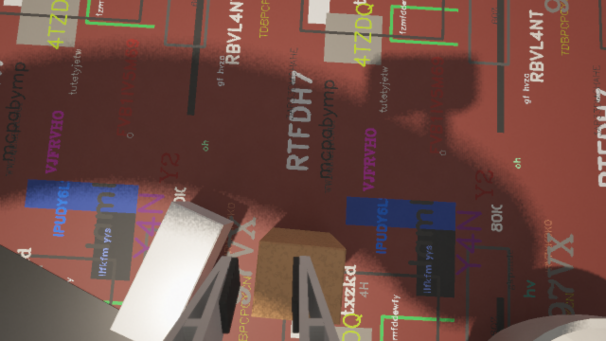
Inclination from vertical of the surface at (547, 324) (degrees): 12°
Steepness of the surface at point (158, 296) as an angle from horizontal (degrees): 0°
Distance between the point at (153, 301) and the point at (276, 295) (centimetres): 8.6 centimetres
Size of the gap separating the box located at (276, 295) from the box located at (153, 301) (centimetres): 2.6 centimetres
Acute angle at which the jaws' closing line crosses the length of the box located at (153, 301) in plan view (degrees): 66°
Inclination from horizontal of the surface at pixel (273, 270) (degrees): 0°
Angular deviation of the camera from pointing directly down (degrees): 5°
